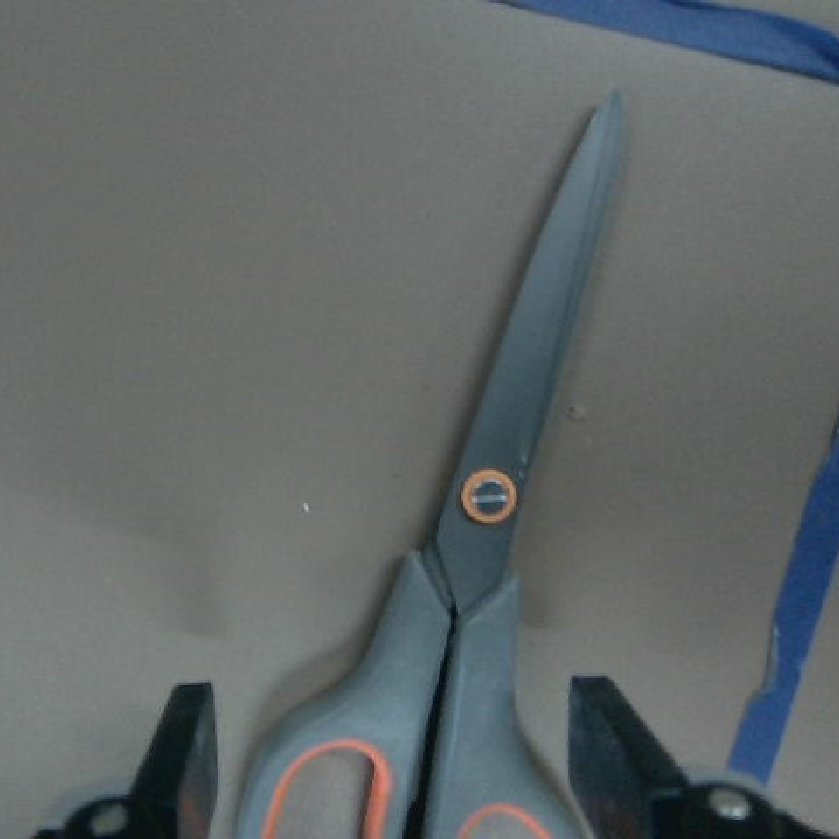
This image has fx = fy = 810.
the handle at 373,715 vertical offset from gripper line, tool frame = 2 mm down.
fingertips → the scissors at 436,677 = 12 mm.
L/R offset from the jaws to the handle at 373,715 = 3 mm to the left.
